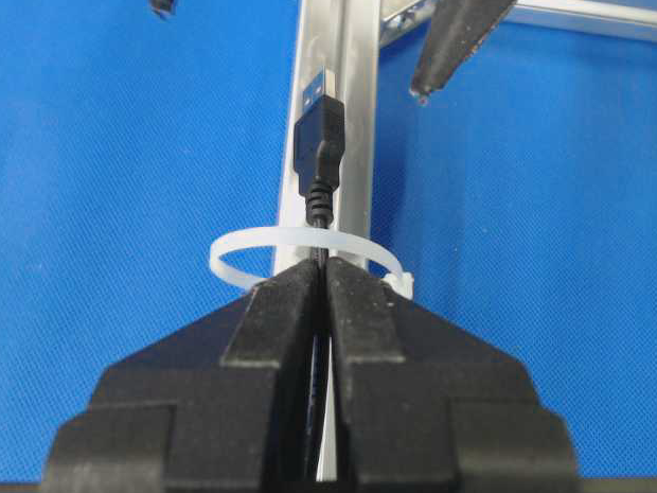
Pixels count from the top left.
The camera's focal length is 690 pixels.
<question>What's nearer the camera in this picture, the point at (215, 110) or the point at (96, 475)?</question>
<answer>the point at (96, 475)</answer>
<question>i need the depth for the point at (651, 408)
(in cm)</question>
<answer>23.6 centimetres</answer>
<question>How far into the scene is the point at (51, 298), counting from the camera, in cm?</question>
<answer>22.9 centimetres</answer>
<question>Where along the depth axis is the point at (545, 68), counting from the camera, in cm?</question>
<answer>29.3 centimetres</answer>
